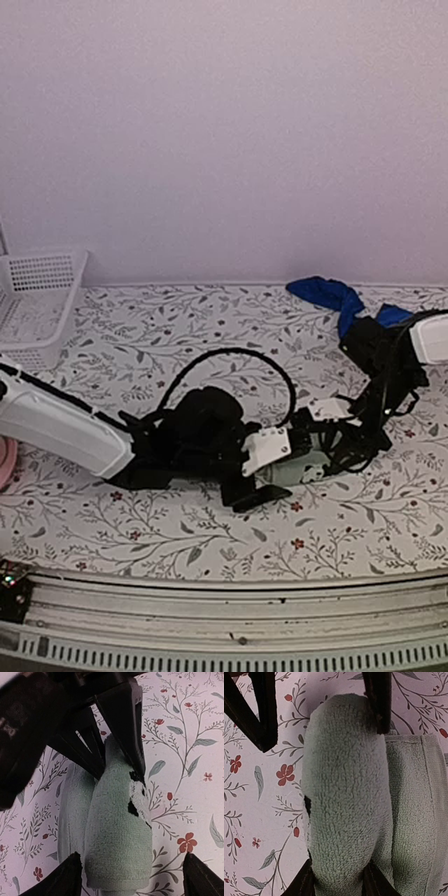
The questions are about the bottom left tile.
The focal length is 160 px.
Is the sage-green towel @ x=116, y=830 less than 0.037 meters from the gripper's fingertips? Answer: yes
